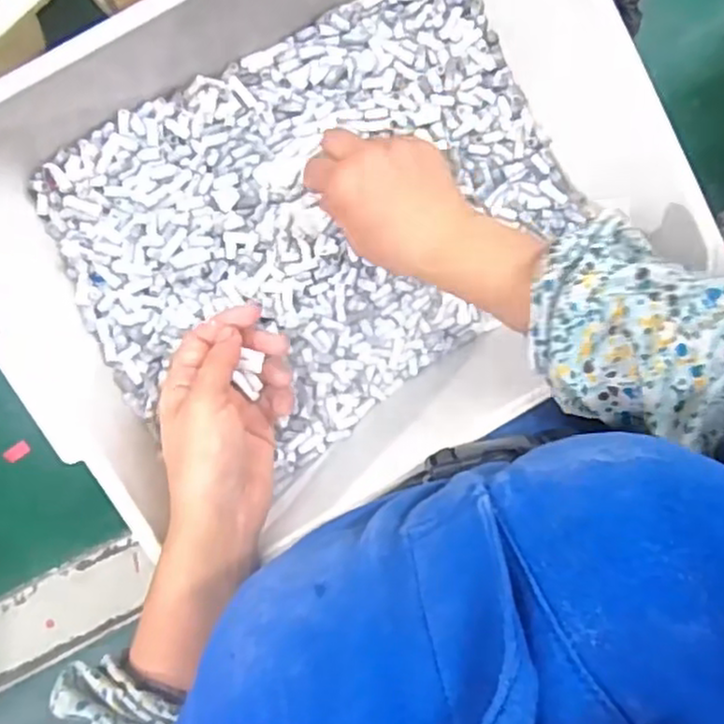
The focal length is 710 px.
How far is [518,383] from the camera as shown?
0.415 m

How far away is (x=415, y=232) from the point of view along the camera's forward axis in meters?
0.397

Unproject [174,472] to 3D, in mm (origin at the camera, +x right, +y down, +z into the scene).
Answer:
(-95, 55, 360)

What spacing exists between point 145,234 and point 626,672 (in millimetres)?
362

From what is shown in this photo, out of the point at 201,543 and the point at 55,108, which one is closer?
the point at 201,543

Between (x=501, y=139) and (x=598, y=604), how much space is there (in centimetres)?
35.2

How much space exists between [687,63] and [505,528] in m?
0.413

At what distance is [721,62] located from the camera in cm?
49.5

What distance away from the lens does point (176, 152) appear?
0.444 metres

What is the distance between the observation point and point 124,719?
32.1 centimetres

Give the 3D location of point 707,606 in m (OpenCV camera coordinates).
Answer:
(0.090, 0.063, 0.189)

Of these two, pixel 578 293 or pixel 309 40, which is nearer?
pixel 578 293

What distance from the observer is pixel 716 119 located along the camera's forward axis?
19.76 inches

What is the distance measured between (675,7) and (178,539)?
1.532ft

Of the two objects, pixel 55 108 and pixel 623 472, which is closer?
pixel 623 472

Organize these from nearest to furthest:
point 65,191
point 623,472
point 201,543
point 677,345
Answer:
point 623,472 < point 677,345 < point 201,543 < point 65,191

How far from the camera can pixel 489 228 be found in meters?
0.398

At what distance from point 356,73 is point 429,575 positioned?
345mm

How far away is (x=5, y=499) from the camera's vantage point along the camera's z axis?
491mm

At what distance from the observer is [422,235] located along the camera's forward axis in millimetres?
397

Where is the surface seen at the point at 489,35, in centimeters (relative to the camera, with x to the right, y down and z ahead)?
(8.3, -21.4, 45.8)

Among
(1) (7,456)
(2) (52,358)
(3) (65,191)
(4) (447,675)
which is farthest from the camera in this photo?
(1) (7,456)

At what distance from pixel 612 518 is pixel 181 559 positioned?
217 millimetres
